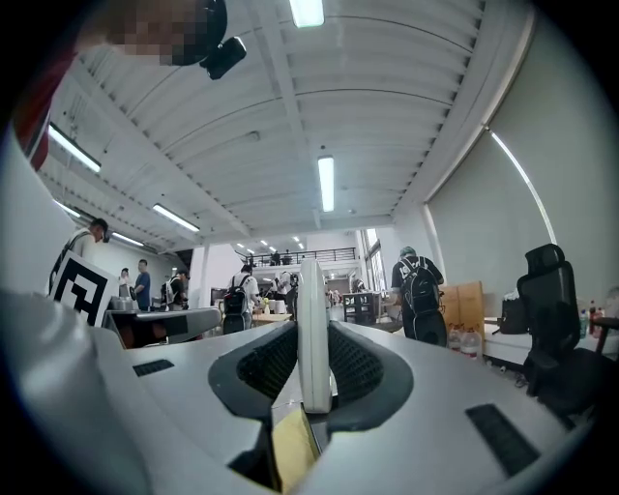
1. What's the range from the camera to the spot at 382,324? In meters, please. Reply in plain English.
Depth: 3.43 meters.
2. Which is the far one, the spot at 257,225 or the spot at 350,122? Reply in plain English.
The farther one is the spot at 257,225.
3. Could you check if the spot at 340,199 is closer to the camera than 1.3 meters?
no
